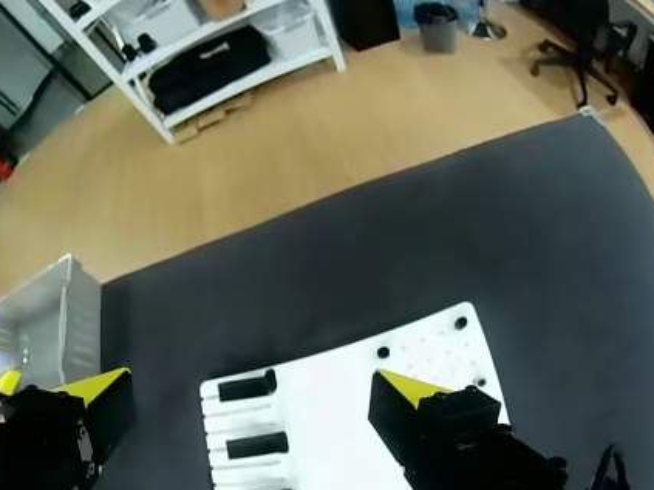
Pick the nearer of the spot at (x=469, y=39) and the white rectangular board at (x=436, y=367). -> white rectangular board at (x=436, y=367)
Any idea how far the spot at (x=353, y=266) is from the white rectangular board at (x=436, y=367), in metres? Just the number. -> 0.139
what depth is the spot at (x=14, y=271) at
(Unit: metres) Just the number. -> 1.797
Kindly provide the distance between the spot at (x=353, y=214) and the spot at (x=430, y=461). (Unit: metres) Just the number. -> 0.332
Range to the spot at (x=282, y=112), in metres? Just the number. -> 1.678
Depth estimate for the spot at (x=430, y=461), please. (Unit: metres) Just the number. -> 0.065
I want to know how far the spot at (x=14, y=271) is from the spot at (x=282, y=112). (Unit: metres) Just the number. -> 2.524
